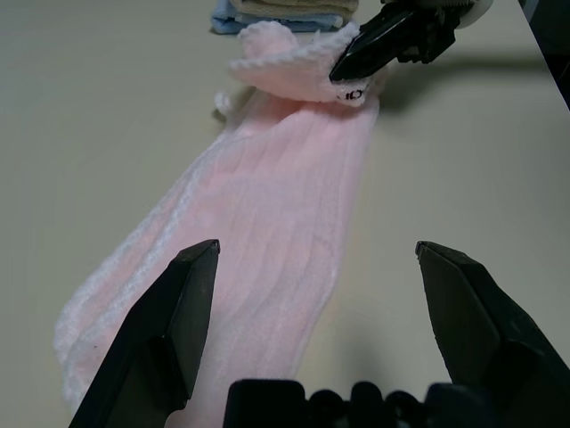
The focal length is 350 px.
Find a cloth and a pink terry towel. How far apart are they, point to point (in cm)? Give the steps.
Cloth: pixel (228, 21), depth ~ 47.5 cm
Pink terry towel: pixel (270, 191), depth ~ 24.0 cm
Offset in the image plane ~ 25.7 cm
Depth offset = 47.5 - 24.0 = 23.5 cm
Total distance = sqrt(offset in the image plane**2 + depth offset**2) = sqrt(25.7**2 + 23.5**2) = 34.8 cm
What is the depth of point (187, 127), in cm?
31.8
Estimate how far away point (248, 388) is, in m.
0.061
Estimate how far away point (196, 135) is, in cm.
30.9
